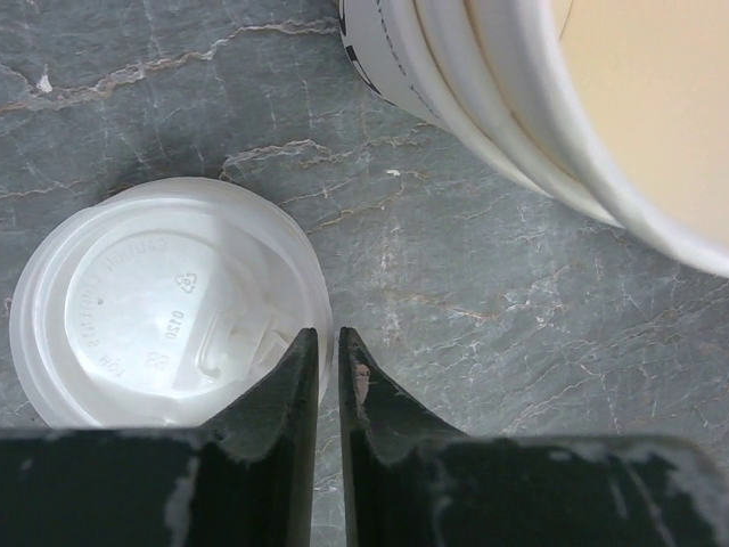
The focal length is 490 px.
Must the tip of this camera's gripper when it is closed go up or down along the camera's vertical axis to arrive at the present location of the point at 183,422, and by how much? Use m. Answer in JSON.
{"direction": "down", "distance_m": 0.032}

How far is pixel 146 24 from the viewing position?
0.155m

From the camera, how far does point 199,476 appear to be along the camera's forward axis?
31 millimetres

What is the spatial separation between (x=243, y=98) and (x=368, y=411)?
0.417ft

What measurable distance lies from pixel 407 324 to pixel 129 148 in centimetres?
12.9

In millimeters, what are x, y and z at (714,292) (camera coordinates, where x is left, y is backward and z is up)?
(-169, -247, -9)

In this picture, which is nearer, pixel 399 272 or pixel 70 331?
pixel 70 331

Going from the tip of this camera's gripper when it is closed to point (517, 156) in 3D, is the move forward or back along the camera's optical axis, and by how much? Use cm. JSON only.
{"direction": "back", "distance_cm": 8.4}

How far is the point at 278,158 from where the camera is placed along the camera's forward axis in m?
0.179

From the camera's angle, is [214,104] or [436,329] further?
[436,329]

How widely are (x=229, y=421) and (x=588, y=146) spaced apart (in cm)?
6.5

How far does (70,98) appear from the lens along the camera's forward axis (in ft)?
0.514

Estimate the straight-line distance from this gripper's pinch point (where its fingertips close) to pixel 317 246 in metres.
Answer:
0.054

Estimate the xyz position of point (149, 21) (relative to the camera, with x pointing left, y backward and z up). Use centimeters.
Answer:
(7.0, -15.5, 8.2)

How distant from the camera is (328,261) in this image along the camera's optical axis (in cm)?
19.7

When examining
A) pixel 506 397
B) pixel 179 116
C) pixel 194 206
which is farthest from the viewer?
pixel 506 397

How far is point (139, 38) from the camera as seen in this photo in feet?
0.511

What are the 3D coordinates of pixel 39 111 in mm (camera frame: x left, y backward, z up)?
(108, -156, 54)

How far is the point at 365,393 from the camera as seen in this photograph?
0.309 ft

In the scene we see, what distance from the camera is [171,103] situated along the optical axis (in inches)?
6.47

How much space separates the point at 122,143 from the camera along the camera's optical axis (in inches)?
6.48

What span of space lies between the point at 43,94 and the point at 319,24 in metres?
0.094

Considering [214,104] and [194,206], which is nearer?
[194,206]

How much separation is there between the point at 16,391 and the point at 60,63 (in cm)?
12.6

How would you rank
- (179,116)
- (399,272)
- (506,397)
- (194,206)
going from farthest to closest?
(506,397) > (399,272) > (179,116) > (194,206)

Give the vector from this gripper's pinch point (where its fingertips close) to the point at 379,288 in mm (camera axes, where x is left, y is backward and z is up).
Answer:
(-17, -57, 13)

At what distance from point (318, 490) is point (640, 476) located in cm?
22.6
